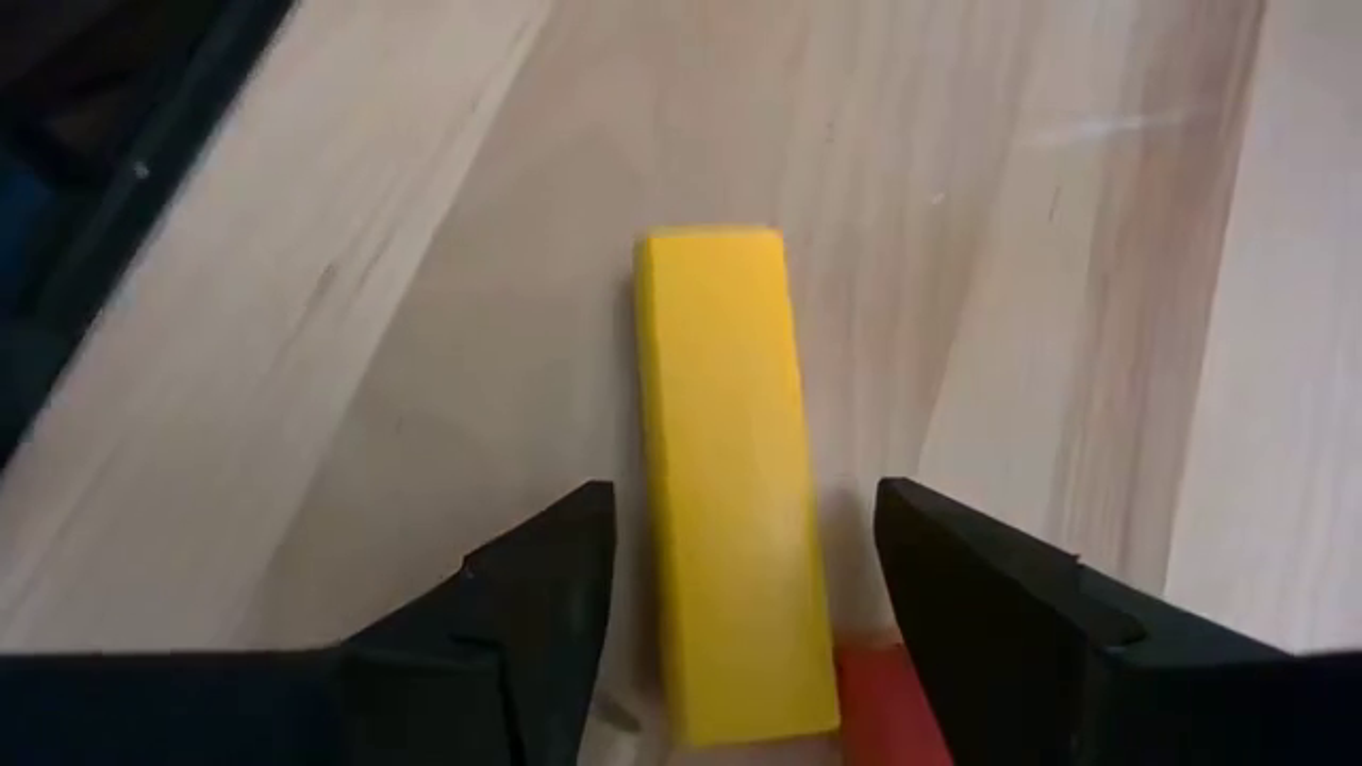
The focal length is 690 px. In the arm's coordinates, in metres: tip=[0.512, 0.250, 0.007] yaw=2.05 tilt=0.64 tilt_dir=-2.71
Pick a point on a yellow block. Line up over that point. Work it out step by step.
Yellow block: pixel (731, 488)
Where the gripper would land: (749, 501)
Error right in the picture ≈ -0.004 m
Error up in the picture ≈ 0.001 m
Picture right, in the arm's axes = (cos(yaw), sin(yaw)) = (cos(2.05), sin(2.05)) = (-0.461, 0.887)
Picture up, in the arm's axes = (-sin(yaw), cos(yaw)) = (-0.887, -0.461)
Move = error right × picture right + error up × picture up = -0.004 × (-0.461, 0.887) + 0.001 × (-0.887, -0.461) = (0.001, -0.004) m
New position = tip + move = (0.512, 0.250) + (0.001, -0.004) = (0.513, 0.246) m
Length of the move = √(0.001² + (-0.004)²) = 0.004 m
Lined up before moving (within 0.02 m)? 0.004 < 0.02, so yes
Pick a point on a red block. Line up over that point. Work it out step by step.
Red block: pixel (890, 703)
Where the gripper would land: (749, 501)
Error right in the picture ≈ 0.020 m
Error up in the picture ≈ -0.028 m
Picture right, in the arm's axes = (cos(yaw), sin(yaw)) = (cos(2.05), sin(2.05)) = (-0.461, 0.887)
Picture up, in the arm's axes = (-sin(yaw), cos(yaw)) = (-0.887, -0.461)
Move = error right × picture right + error up × picture up = 0.020 × (-0.461, 0.887) + (-0.028) × (-0.887, -0.461) = (0.016, 0.031) m
New position = tip + move = (0.512, 0.250) + (0.016, 0.031) = (0.528, 0.281) m
Length of the move = √(0.016² + 0.031²) = 0.035 m
Lined up before moving (within 0.02 m)? 0.035 ≥ 0.02, so no
